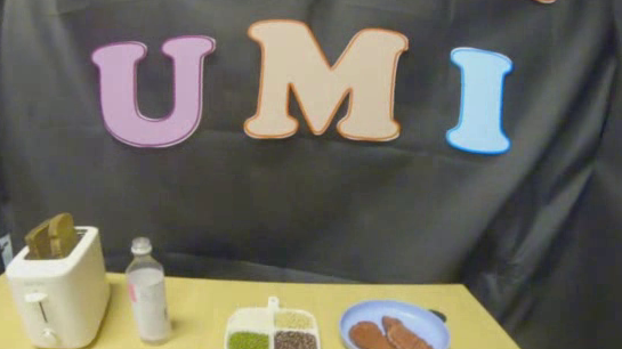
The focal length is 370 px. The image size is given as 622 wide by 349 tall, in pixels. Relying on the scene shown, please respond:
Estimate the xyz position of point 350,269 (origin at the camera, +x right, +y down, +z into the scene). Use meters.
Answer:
(0.096, 0.258, 0.861)

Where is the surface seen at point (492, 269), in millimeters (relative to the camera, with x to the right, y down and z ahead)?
(475, 263, 862)

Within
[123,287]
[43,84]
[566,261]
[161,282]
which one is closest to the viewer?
[161,282]

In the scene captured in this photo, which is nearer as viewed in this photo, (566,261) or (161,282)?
(161,282)

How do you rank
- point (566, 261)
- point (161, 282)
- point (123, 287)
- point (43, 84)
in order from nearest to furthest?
point (161, 282), point (123, 287), point (43, 84), point (566, 261)

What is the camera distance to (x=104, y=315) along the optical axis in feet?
1.855

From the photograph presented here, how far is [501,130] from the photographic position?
83.5 centimetres

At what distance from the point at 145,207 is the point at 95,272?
11.60 inches

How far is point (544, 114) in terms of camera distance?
2.658 feet

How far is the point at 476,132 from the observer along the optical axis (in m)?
0.832

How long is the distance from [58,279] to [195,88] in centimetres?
54.2

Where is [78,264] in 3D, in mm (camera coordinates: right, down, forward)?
(-361, 138, 482)

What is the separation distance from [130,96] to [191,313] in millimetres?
574

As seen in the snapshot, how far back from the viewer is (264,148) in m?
0.824

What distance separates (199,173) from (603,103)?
110.3 centimetres

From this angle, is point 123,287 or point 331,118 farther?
point 331,118

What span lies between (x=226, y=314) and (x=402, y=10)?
844 millimetres

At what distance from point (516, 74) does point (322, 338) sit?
0.835 metres

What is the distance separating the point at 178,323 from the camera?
56.9 centimetres

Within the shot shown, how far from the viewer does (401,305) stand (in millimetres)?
632

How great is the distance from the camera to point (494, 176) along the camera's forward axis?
825 mm

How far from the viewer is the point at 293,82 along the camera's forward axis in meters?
0.805
